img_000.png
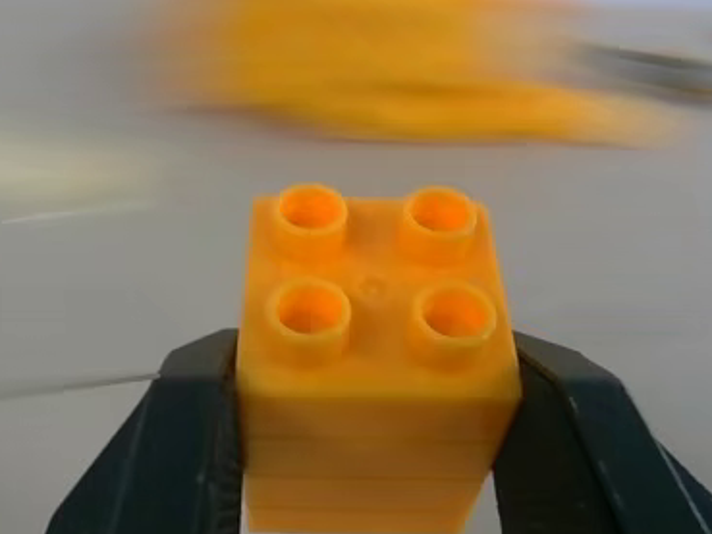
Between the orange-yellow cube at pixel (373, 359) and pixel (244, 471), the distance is 23 millimeters.
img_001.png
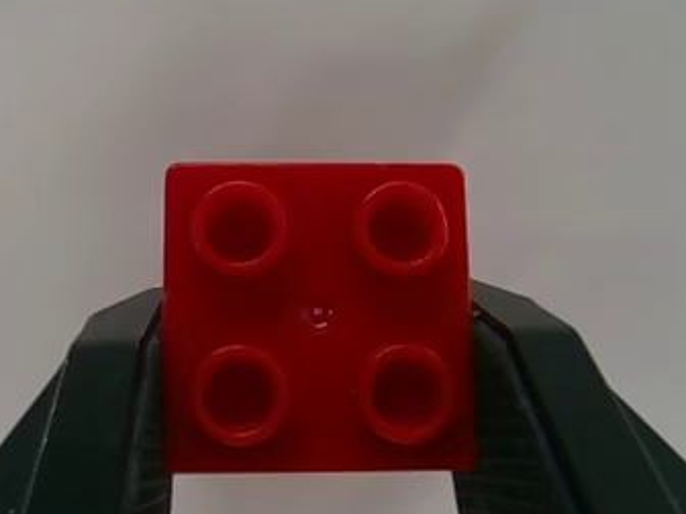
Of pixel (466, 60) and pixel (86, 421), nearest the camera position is pixel (86, 421).
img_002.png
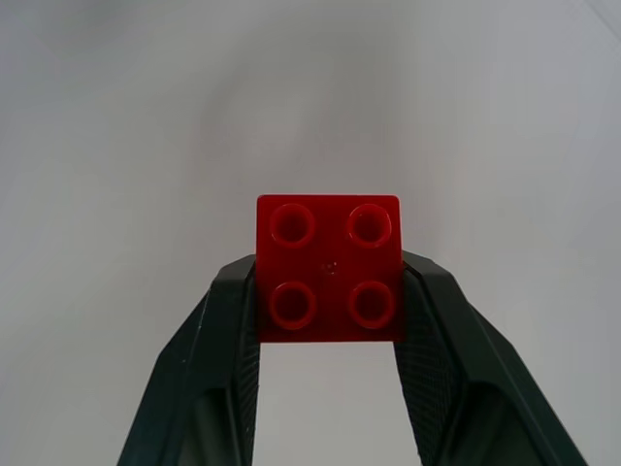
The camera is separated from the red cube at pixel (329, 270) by 82 millimeters.
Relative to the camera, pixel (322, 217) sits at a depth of 84 millimeters.
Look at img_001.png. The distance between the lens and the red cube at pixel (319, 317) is 82 millimeters.
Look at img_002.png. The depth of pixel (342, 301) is 81 millimeters.
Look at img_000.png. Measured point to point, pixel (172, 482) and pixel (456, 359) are 34 millimeters apart.
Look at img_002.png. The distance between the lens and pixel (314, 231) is 83 millimeters.
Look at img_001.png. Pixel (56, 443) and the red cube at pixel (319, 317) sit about 29 millimeters from each other.
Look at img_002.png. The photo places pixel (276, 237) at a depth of 82 millimeters.
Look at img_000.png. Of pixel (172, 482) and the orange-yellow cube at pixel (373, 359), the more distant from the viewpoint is the orange-yellow cube at pixel (373, 359).
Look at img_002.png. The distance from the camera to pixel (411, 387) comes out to 77 millimeters.
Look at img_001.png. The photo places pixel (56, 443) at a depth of 64 millimeters.
